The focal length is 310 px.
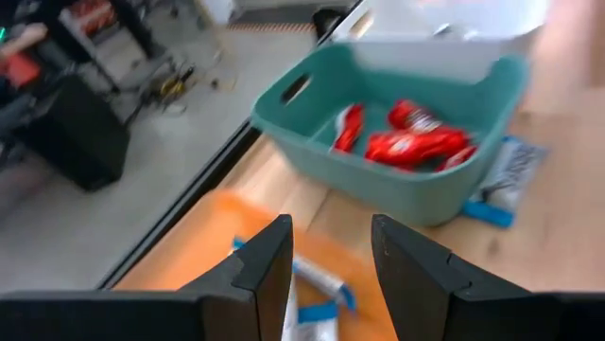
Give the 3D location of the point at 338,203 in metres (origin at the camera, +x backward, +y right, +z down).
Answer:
(-0.286, 0.031, 0.028)

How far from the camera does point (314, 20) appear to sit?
1.798 ft

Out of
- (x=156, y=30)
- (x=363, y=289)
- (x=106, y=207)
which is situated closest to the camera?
(x=363, y=289)

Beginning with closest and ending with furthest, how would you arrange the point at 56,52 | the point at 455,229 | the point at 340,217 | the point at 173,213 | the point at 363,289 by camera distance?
the point at 363,289, the point at 455,229, the point at 340,217, the point at 173,213, the point at 56,52

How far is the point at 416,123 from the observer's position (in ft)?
0.942

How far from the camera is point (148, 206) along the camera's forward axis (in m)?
1.758

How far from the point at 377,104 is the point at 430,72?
7.0 centimetres

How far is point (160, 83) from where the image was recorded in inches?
111.81

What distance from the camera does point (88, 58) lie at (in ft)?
8.317

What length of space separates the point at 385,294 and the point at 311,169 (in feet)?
0.633

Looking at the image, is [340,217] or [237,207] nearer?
[237,207]

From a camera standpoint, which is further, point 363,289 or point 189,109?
point 189,109

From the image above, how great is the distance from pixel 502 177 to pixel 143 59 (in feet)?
12.313

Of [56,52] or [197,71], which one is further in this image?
[197,71]

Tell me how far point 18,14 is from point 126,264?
2888 mm

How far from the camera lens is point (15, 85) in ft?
7.173

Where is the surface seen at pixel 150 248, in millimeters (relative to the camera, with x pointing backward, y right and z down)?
(-303, -154, 75)

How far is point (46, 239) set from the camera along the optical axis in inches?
72.62

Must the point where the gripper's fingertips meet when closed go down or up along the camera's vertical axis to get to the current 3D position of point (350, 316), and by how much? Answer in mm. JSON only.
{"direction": "down", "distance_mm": 81}

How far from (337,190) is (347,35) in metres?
0.190

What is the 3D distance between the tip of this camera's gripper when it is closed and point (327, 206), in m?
0.179

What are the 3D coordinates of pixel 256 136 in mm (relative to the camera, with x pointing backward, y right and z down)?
(-392, -62, -47)

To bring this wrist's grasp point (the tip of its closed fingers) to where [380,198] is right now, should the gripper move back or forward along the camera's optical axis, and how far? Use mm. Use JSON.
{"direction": "forward", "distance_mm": 123}

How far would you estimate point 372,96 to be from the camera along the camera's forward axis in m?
0.346

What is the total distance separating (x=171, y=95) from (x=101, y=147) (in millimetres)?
916

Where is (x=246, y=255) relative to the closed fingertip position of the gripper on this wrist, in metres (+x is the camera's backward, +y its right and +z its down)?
(0.036, -0.024, 0.001)

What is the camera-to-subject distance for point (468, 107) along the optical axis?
0.904ft
